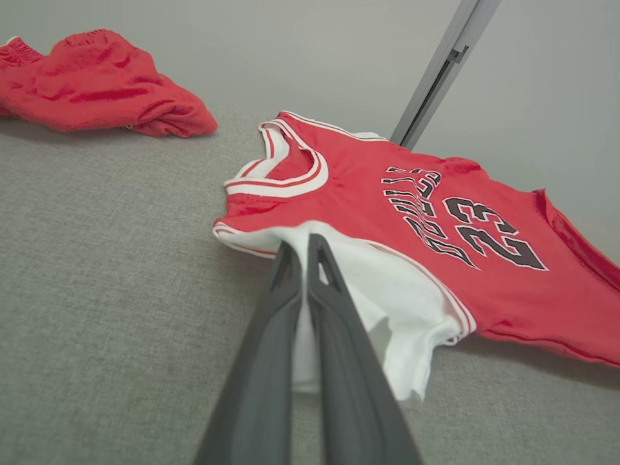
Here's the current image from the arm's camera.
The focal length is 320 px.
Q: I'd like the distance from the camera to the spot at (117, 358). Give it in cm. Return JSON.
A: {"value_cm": 14.8}
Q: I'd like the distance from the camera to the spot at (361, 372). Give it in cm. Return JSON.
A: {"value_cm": 6.2}
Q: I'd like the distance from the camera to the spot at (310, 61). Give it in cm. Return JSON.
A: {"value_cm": 64.9}
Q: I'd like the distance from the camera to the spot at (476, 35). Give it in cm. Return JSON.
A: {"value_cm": 60.3}
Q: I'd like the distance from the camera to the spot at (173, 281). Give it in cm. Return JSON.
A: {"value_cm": 18.1}
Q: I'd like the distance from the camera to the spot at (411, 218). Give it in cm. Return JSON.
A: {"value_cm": 28.4}
